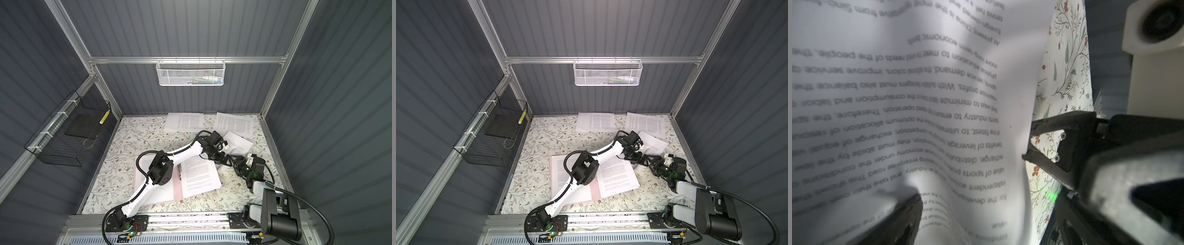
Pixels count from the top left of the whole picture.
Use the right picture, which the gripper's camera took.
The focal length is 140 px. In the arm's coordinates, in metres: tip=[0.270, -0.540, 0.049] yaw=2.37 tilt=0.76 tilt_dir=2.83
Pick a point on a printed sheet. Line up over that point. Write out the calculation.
Printed sheet: pixel (898, 95)
Where the gripper would land: (965, 184)
Offset right in the image ≈ -0.043 m
Offset up in the image ≈ 0.067 m
Image right, in the arm's axes = (cos(yaw), sin(yaw)) = (cos(2.37), sin(2.37)) = (-0.717, 0.697)
Image up, in the arm's axes = (-sin(yaw), cos(yaw)) = (-0.697, -0.717)
Move = offset right × image right + offset up × image up = -0.043 × (-0.717, 0.697) + 0.067 × (-0.697, -0.717) = (-0.016, -0.078) m
Goal = tip + move = (0.270, -0.540) + (-0.016, -0.078) = (0.254, -0.618) m
Distance to move = √((-0.016)² + (-0.078)²) = 0.080 m
Already lined up (within 0.02 m)? 0.080 ≥ 0.02, so no
